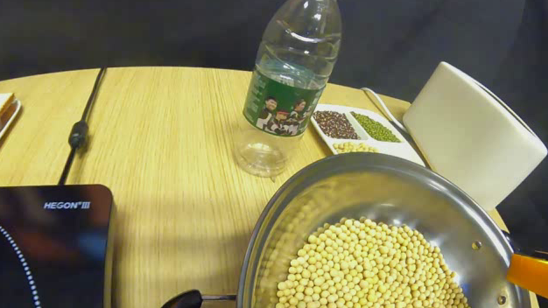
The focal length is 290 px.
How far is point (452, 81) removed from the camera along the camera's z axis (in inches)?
12.85

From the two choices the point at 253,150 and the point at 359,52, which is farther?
the point at 359,52

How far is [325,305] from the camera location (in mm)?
169

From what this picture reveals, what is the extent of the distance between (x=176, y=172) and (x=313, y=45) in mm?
172

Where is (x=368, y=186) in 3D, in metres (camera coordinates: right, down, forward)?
(0.079, 0.028, 0.222)

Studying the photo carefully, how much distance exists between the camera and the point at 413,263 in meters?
0.214

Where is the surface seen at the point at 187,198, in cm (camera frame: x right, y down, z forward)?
(-7.3, 4.2, 22.8)

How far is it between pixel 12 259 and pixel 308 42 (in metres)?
0.252

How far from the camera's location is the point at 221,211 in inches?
8.88

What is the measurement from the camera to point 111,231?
14.2 centimetres

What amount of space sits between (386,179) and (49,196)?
0.839 feet

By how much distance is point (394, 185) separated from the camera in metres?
0.225

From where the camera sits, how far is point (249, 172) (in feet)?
0.872

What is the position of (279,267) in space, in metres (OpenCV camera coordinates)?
(0.006, 0.088, 0.179)

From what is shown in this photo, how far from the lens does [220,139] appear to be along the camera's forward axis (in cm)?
30.1

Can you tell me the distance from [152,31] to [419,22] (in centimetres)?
49.4

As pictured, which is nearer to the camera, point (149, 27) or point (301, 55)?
point (301, 55)

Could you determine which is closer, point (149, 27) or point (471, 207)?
point (471, 207)

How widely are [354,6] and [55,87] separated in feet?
1.710

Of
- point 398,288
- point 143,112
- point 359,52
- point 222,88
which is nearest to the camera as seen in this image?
point 398,288

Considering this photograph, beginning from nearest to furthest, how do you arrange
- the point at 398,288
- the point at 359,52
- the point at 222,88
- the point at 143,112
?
the point at 398,288 → the point at 143,112 → the point at 222,88 → the point at 359,52

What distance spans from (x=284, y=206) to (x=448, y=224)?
0.183 metres

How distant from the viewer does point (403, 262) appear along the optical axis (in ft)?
0.697
